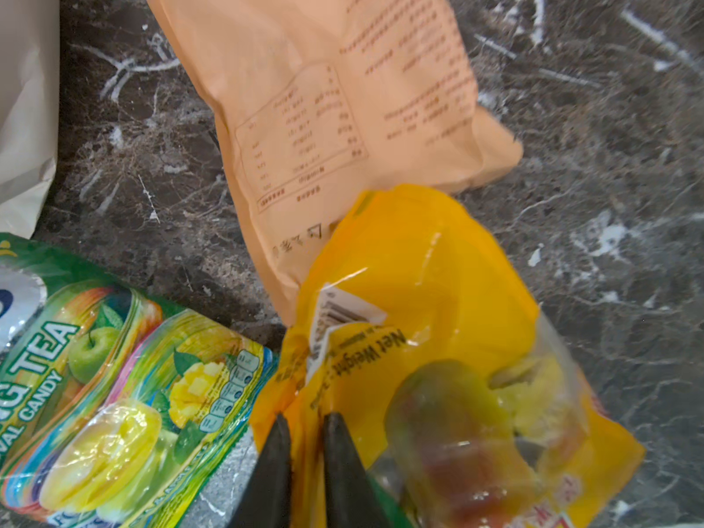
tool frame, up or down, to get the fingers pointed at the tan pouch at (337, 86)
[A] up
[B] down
[A] up
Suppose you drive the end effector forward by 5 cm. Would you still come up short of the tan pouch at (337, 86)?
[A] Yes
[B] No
[A] Yes
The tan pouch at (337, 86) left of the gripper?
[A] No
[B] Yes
[A] No
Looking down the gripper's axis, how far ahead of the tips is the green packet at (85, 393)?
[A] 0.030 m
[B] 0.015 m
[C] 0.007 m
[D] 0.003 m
[A] 0.030 m
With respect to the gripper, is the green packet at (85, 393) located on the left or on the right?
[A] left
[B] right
[A] left
